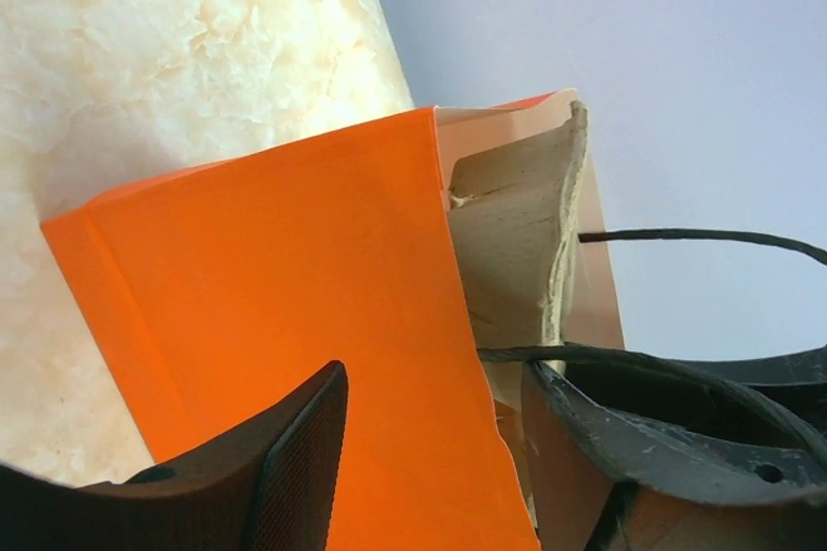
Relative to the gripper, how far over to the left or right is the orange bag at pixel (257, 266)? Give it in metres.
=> 0.072 meters to the left.
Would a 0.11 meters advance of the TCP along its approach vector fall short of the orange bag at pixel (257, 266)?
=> Nope.
